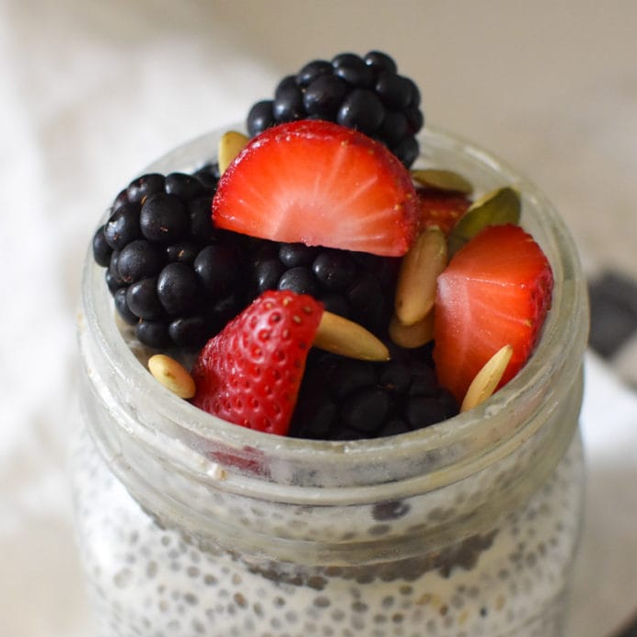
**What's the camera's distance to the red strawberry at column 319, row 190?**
25.3 cm

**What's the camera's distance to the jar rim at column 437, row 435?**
24.7 cm

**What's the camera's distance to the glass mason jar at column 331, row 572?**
26.9 cm

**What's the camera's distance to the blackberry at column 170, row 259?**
25.3 cm

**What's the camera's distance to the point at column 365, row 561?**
26.3 cm

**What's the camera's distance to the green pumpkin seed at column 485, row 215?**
27.1 cm

